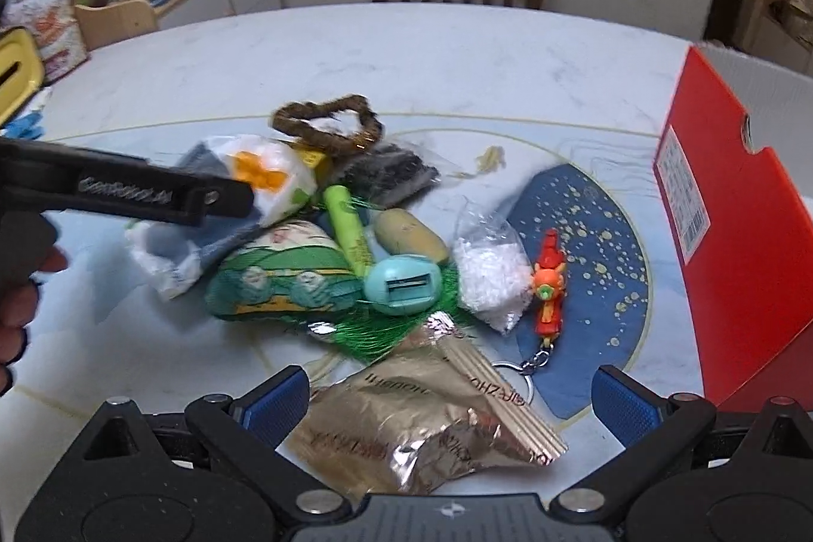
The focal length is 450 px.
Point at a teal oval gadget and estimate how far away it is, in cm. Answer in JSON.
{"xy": [400, 283], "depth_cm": 22.1}
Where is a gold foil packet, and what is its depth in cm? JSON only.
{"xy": [427, 416], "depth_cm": 15.7}
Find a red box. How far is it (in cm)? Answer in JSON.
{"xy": [798, 206], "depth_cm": 14.0}
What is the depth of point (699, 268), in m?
0.232
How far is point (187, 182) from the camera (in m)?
0.148
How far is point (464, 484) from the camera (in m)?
0.179
